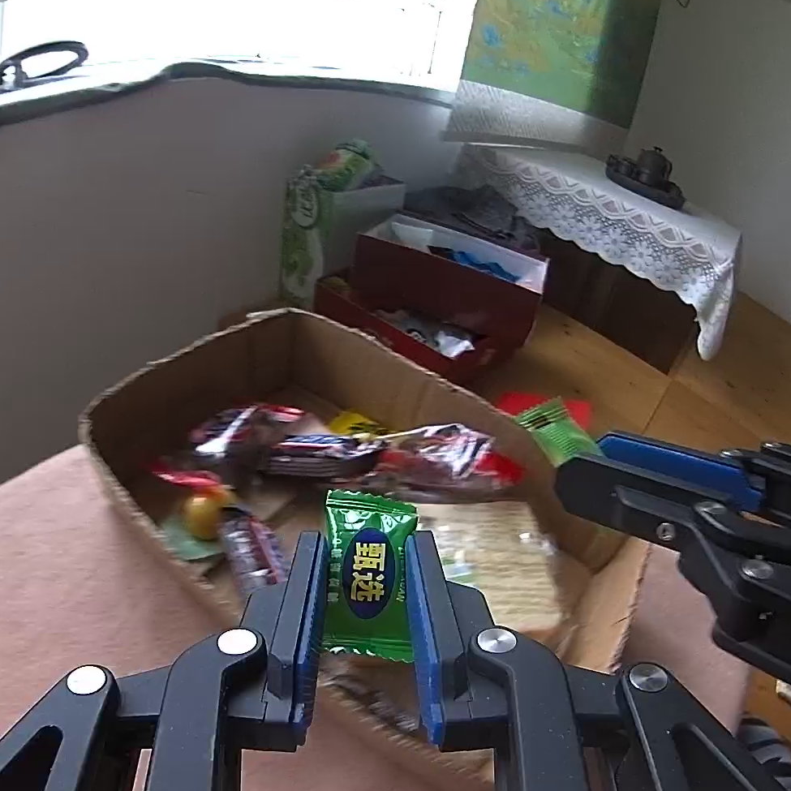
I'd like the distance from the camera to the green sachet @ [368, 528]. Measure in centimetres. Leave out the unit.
12.6
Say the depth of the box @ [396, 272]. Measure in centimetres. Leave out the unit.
77.4
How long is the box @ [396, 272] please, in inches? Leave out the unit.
12.0
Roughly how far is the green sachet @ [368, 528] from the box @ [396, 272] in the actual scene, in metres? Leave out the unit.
0.700
